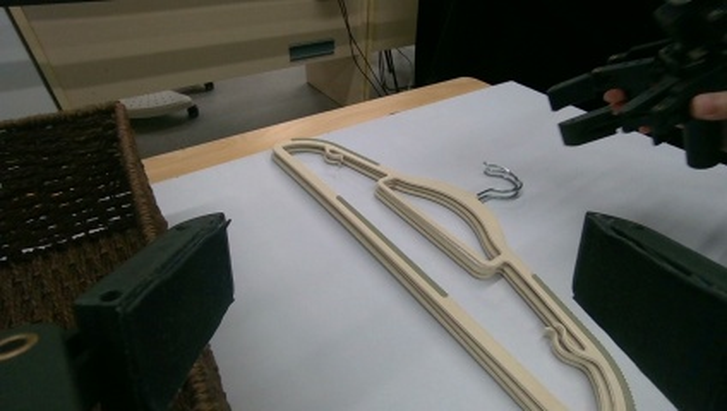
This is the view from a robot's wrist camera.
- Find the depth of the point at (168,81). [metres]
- roughly 1.310 metres
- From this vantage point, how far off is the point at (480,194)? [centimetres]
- roughly 41.3 centimetres
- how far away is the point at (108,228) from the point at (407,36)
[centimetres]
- roughly 174.1 centimetres
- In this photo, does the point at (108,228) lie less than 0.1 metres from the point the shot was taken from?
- no
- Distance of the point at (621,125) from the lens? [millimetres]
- roughly 299 millimetres
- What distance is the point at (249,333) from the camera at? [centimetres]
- roughly 27.2 centimetres
